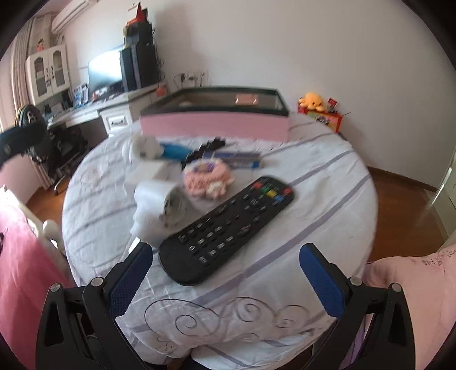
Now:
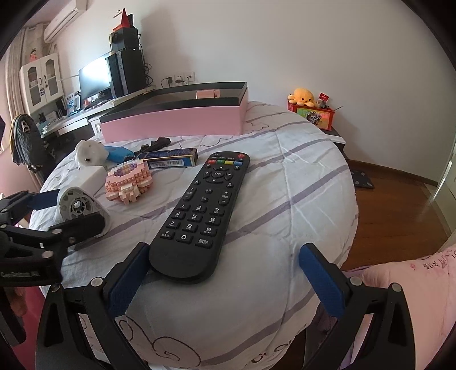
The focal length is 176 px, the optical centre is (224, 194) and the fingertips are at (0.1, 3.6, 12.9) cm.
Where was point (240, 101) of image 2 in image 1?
[288, 113]
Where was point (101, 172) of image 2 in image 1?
[164, 168]
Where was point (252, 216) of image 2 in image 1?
[319, 214]
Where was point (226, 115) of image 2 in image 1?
[275, 124]
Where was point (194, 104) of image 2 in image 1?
[242, 110]
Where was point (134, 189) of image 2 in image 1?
[223, 187]
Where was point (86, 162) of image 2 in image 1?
[141, 157]
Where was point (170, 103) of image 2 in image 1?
[216, 107]
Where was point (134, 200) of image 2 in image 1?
[223, 197]
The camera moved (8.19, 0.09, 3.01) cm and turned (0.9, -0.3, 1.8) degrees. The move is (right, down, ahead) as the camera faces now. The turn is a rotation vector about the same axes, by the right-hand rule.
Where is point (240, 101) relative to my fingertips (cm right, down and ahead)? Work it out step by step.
Match in image 1: (288, 113)
Lens distortion: too large to triangulate
Depth ≈ 23.8 cm
Right of the camera ≈ 2.4 cm
Down from the camera ≈ -14.1 cm
Offset = (right, down, depth) - fingertips = (2.4, -14.1, 23.8) - (0.1, 3.6, 12.9) = (2.3, -17.7, 10.9) cm
Between the fingers? no
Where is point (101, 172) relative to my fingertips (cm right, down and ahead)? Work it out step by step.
Match in image 1: (164, 168)
Lens distortion: too large to triangulate
Depth ≈ 17.9 cm
Right of the camera ≈ -15.3 cm
Down from the camera ≈ -2.8 cm
Offset = (right, down, depth) - fingertips = (-15.3, -2.8, 17.9) - (0.1, 3.6, 12.9) = (-15.4, -6.4, 5.0) cm
Between the fingers? no
